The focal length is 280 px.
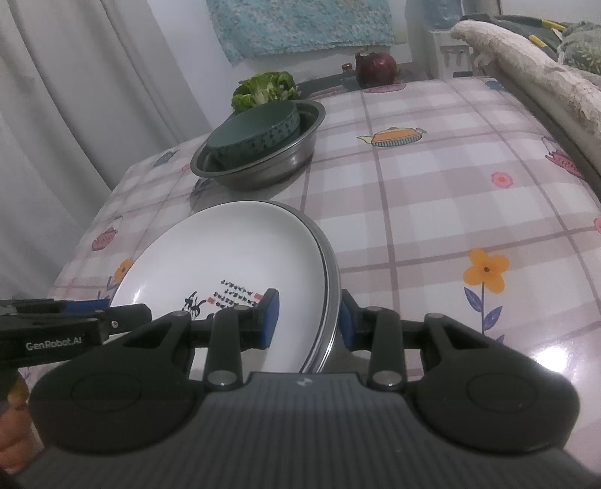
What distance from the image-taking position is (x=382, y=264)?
7.46 inches

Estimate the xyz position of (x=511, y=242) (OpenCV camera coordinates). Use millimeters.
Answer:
(146, 10, 160)

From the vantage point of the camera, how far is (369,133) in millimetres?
320

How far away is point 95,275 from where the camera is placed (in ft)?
1.00

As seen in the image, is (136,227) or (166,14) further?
(166,14)

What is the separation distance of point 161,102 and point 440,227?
183.5cm

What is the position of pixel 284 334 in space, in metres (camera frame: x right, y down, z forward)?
(-0.011, 0.057, 0.144)

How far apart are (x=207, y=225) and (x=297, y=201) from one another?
0.308 feet

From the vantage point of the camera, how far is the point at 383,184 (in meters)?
0.25

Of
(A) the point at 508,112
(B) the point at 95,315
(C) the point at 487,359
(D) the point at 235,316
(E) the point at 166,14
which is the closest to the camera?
(C) the point at 487,359

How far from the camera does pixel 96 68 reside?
3.376 ft

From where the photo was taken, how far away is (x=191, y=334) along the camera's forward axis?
0.08m

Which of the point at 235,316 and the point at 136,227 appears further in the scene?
the point at 136,227

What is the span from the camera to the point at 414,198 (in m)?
0.22

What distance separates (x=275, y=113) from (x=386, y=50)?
1823 mm

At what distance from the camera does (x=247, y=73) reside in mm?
1894

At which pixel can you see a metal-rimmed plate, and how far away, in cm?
(332,278), 14.0 cm
